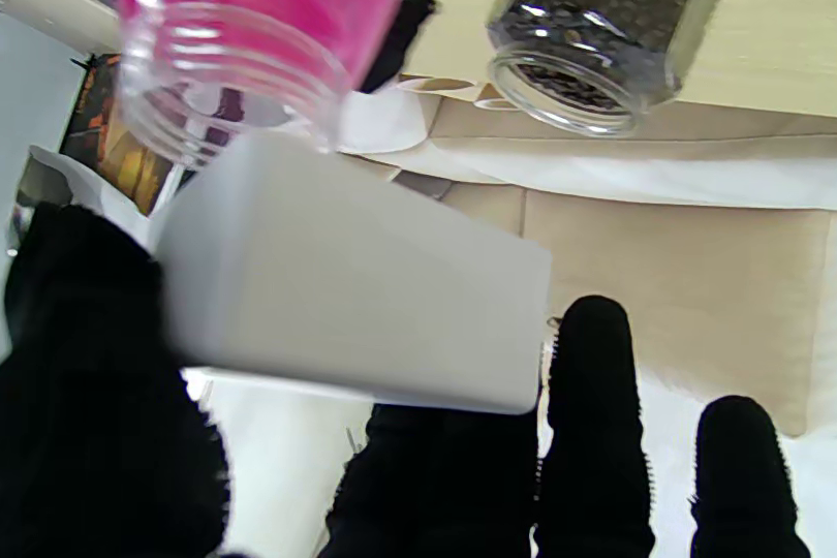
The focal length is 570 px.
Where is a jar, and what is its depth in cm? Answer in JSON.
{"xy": [606, 3], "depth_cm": 27.1}
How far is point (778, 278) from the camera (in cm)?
53.3
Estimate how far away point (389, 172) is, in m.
1.02
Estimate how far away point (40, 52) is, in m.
2.24
